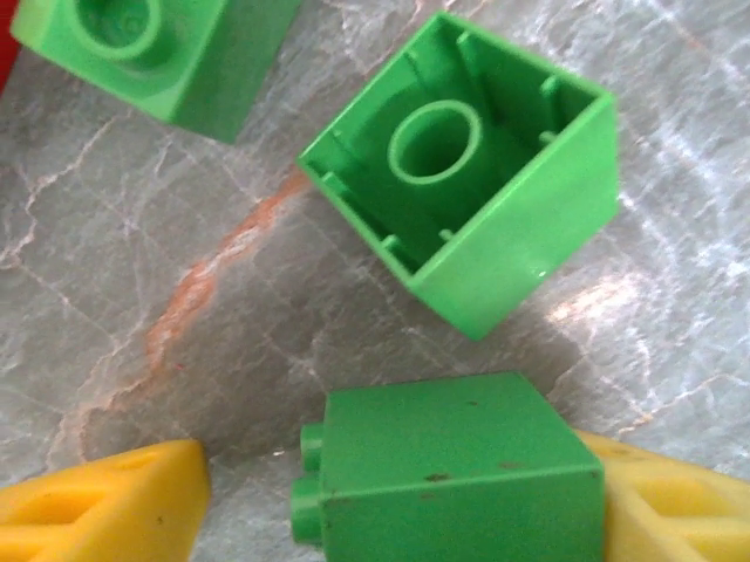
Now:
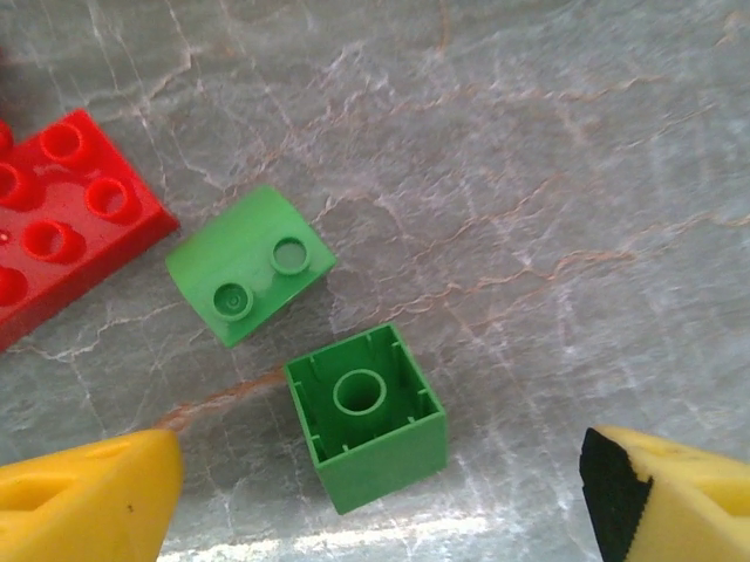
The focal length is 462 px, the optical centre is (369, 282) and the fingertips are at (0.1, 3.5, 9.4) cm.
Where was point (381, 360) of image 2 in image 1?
[448, 86]
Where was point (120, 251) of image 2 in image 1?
out of view
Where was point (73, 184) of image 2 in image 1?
out of view
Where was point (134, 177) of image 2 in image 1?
out of view
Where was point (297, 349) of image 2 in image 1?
[317, 122]
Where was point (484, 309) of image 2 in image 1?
out of view
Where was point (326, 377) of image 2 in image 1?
[369, 149]
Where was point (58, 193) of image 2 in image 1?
out of view
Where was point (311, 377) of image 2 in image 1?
[345, 159]
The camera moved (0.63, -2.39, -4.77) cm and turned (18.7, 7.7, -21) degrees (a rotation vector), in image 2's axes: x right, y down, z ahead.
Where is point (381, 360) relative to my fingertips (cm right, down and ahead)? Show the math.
Same point in image 1: (448, 86)
Lens distortion: small
Without the rotation = (448, 86) rotated by (-18.7, -7.7, 21) degrees = (416, 273)
Parallax in y = 273 − 360 = -87 px
Pixels from centre = 273 − 282 = -9 px
Depth = (focal length × move down − pixels from centre × move ahead) ÷ parallax = (462 × (-2.39) − (-9) × (-4.77)) ÷ (-87) = (-1104.18 − 42.93) ÷ (-87) = -1147.11 ÷ (-87) = 13.2 cm
Right of the camera = (x − centre x) × depth ÷ focal length = (381 − 369) × 13.2 ÷ 462 = 0.3 cm
Down from the camera = (y − centre y) × depth ÷ focal length = (360 − 282) × 13.2 ÷ 462 = 2.2 cm
From the fingertips = (right, down, depth) − fingertips = (0.3, 2.2, 13.2) − (0.1, 3.5, 9.4) = (0.2, -1.3, 3.8) cm
Would the fingertips close on that exact spot? no
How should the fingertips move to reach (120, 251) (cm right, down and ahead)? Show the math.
Same point in image 1: out of view, so can't triangulate
Estimated depth ≈ 11.5 cm
Right of the camera = (x − centre x) × depth ÷ focal length = (120 − 369) × 11.5 ÷ 462 = -6.2 cm
Down from the camera = (y − centre y) × depth ÷ focal length = (251 − 282) × 11.5 ÷ 462 = -0.8 cm
From the fingertips = (right, down, depth) − fingertips = (-6.2, -0.8, 11.5) − (0.1, 3.5, 9.4) = (-6.3, -4.3, 2.1) cm
Would the fingertips close on that exact spot? no
